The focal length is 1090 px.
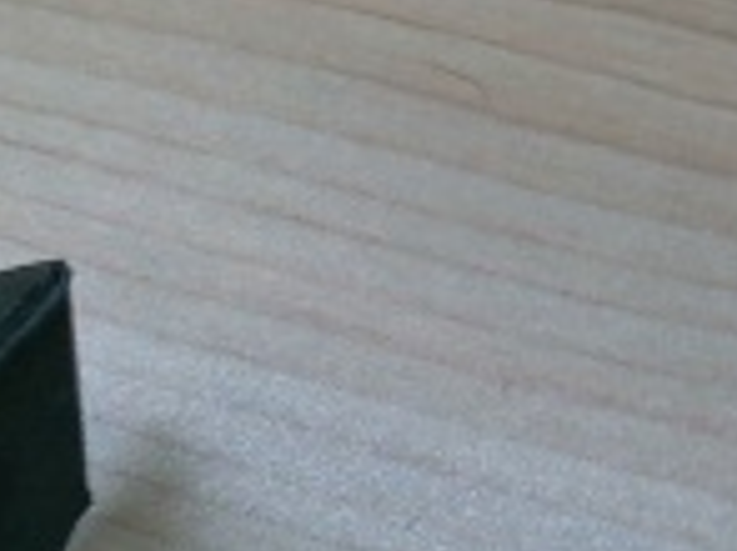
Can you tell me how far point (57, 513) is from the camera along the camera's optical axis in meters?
0.087

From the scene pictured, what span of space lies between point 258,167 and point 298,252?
1.2 centimetres

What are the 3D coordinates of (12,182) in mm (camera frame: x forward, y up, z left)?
(124, 10, 40)

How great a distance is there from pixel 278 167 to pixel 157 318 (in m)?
0.021

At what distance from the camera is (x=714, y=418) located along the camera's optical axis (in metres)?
0.105

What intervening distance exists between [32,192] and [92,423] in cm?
2.9

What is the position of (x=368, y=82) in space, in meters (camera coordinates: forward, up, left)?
(0.125, 0.022, 0.000)

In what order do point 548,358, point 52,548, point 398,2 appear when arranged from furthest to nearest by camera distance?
point 398,2, point 548,358, point 52,548

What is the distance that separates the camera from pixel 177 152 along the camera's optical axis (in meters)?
0.124

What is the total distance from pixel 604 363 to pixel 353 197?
0.032 m

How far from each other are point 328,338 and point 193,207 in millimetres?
22

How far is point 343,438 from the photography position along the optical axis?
10.7 cm

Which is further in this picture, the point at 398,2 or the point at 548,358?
the point at 398,2

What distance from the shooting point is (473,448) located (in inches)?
4.15

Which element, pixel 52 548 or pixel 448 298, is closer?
pixel 52 548

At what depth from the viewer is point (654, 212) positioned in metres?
0.115

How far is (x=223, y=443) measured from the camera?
0.108 metres

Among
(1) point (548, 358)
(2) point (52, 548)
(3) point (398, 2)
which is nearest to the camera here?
(2) point (52, 548)

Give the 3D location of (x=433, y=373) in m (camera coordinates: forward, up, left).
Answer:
(0.109, -0.010, -0.007)

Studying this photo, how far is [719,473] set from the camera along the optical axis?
0.336 feet

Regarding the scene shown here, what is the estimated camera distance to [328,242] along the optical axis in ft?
0.383

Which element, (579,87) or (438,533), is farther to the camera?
(579,87)
